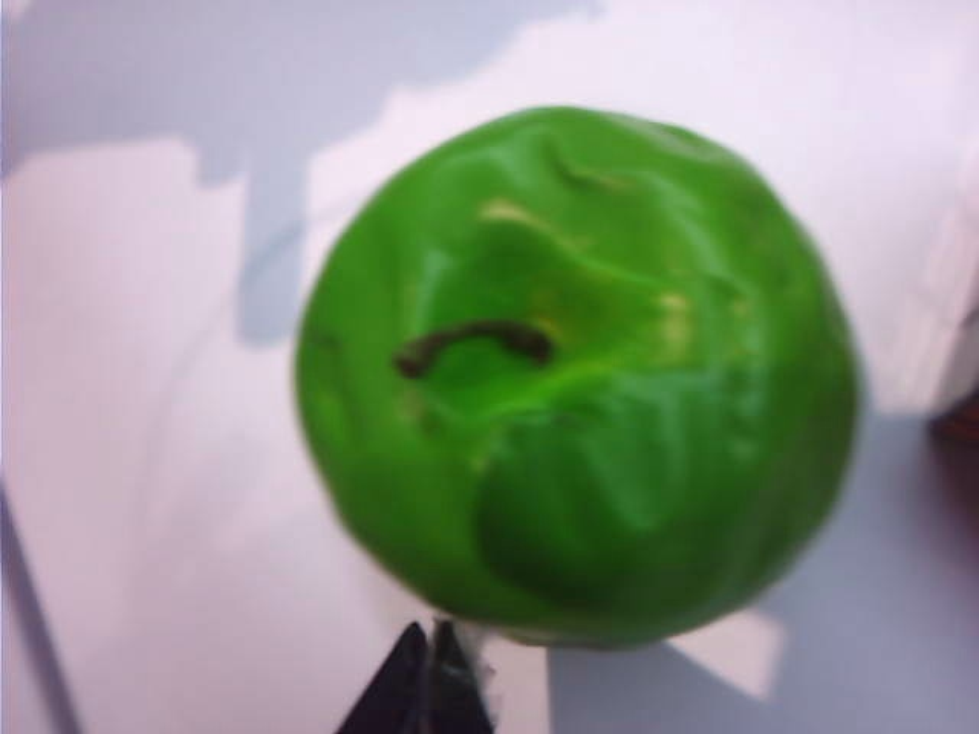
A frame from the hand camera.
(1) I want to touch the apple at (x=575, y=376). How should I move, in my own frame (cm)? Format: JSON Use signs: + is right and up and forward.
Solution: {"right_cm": 1.7, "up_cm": 4.0, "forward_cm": 0.3}
